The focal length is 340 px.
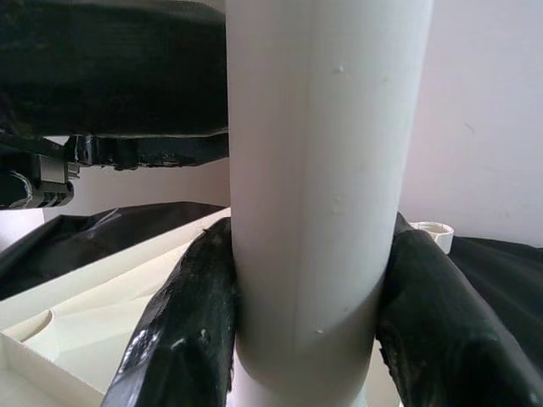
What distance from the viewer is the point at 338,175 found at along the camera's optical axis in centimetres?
5.8

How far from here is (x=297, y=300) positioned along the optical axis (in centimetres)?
6.5

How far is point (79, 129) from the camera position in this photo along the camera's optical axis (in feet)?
0.219

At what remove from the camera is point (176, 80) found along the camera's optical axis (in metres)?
0.066

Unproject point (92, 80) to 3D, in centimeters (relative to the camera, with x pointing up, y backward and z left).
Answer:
(2.1, -6.1, 3.1)

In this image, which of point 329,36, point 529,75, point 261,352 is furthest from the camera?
point 529,75

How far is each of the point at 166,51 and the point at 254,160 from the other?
2.7cm

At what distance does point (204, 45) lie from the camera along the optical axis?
6.7 cm

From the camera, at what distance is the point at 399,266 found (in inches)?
2.64

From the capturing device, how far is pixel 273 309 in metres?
0.068

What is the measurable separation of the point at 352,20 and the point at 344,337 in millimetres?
57

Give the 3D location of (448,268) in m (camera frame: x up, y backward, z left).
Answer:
(-0.013, -0.063, -0.033)

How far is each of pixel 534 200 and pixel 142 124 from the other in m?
0.610

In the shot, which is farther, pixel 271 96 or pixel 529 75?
pixel 529 75

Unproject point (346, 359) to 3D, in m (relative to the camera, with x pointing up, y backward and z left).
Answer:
(-0.034, -0.072, -0.016)

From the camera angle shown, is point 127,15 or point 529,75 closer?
point 127,15

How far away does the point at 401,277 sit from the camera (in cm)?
6.5

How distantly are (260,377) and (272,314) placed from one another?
1.8 centimetres

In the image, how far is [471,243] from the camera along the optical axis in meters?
0.506

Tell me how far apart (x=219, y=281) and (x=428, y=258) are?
0.130ft

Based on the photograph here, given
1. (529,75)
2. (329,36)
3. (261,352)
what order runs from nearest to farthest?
(329,36) → (261,352) → (529,75)
